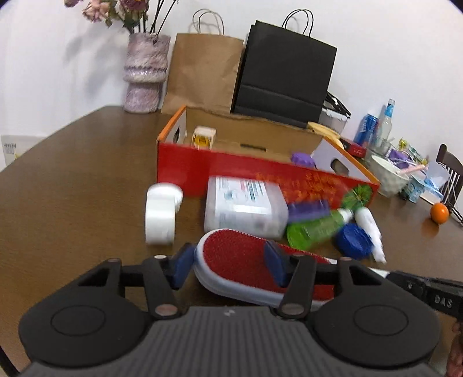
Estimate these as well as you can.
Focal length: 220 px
Q: how long is the white tape roll seen at column 159, row 215 actually, not in the image
Reply in plain English.
A: It comes to about 4.2 cm.
Q: Calculate the distance from the black bag seen at column 286, row 67 to the white tape roll seen at column 159, row 215. Reply in plain English.
A: Roughly 54.2 cm in a straight line.
